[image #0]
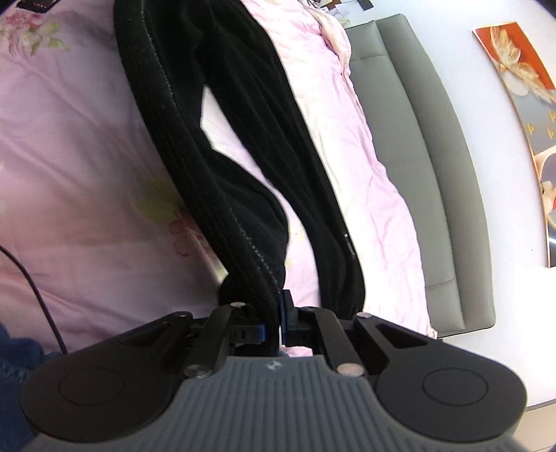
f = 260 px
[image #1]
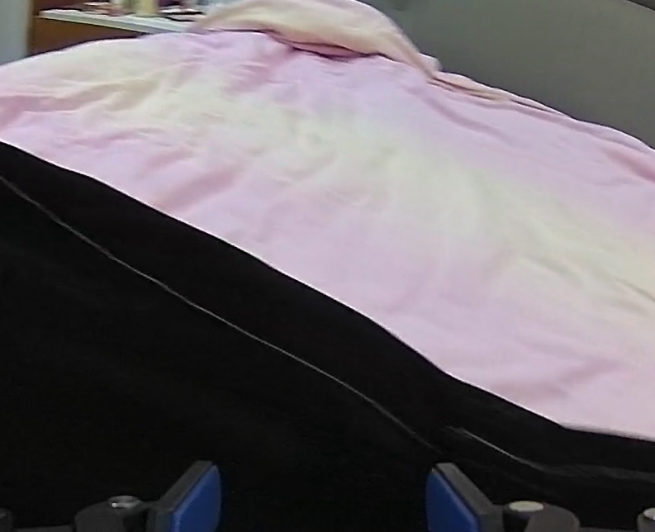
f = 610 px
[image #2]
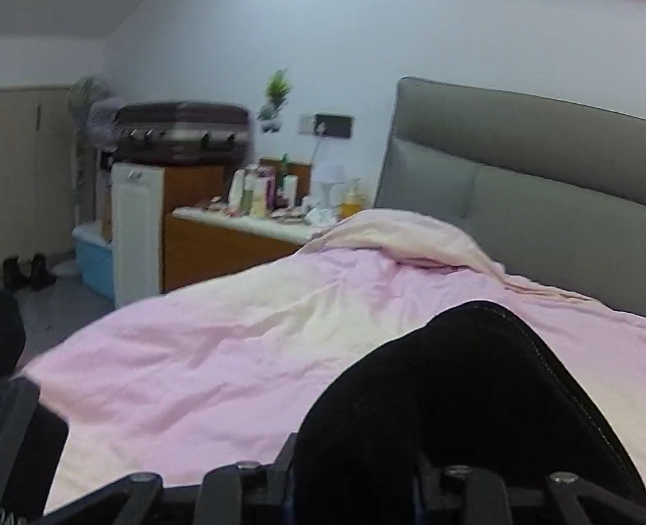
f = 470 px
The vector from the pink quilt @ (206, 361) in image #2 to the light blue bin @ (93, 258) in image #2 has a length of 207.1 cm.
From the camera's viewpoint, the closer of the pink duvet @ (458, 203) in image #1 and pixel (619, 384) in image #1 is pixel (619, 384) in image #1.
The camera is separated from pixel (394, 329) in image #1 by 39.5 cm.
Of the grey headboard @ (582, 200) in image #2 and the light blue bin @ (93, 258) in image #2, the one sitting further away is the light blue bin.
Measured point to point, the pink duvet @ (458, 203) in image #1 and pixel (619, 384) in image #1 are 23.9 cm apart.
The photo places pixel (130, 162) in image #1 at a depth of 51.4 cm.
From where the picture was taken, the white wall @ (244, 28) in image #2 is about 199.3 cm away.
